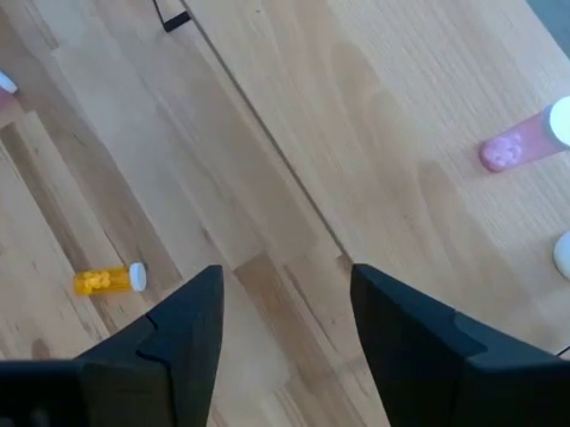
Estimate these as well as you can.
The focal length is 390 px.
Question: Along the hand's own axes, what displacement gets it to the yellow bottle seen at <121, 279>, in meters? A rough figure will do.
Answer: Left 0.14 m, down 0.13 m and forward 0.22 m

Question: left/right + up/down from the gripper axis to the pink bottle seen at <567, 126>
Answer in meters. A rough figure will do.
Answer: Right 0.14 m and up 0.03 m

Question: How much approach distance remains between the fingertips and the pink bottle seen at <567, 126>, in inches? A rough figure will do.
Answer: 4 in

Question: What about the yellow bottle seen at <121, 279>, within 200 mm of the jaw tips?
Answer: No

